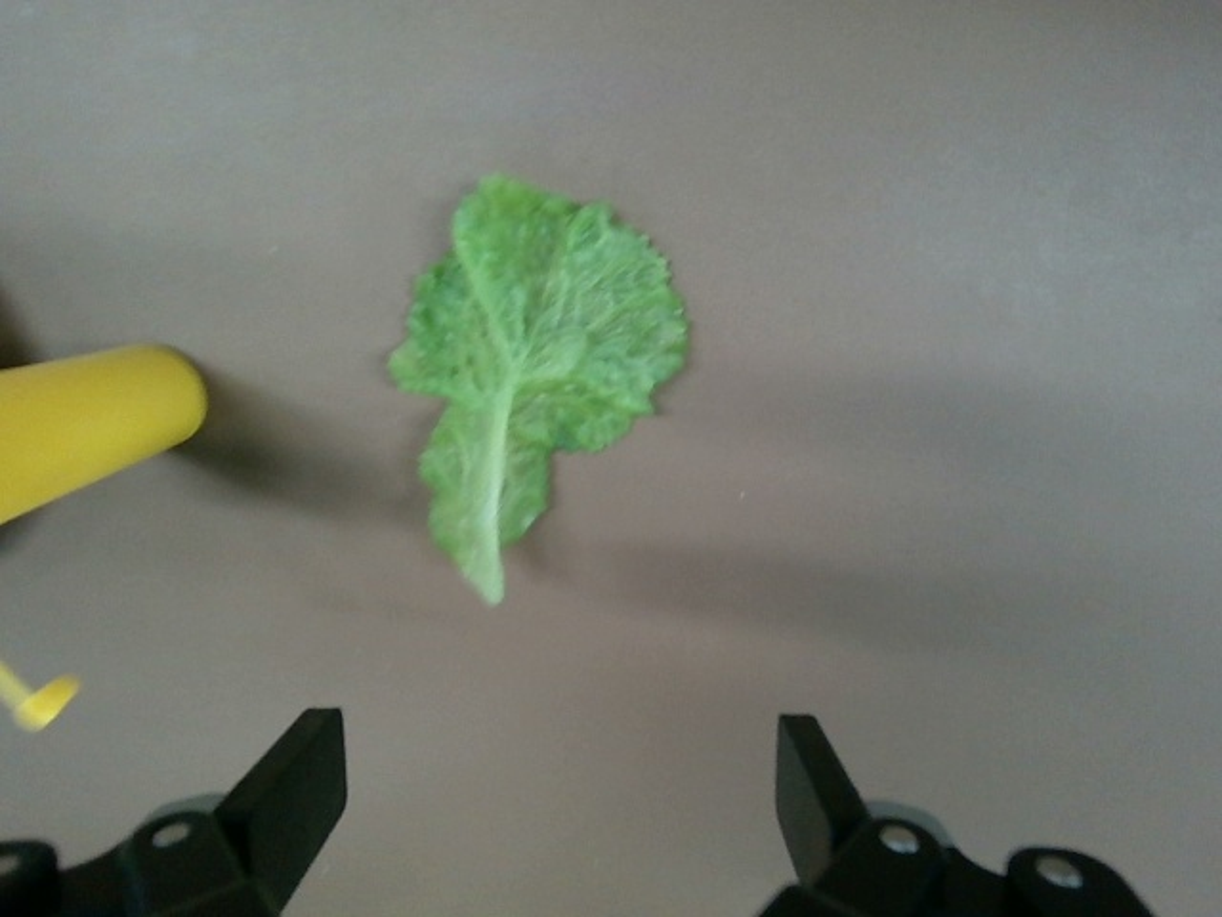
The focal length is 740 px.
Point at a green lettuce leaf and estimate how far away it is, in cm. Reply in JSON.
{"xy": [548, 325], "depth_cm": 31.0}
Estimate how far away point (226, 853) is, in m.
0.106
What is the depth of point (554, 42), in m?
0.295
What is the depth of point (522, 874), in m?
0.414
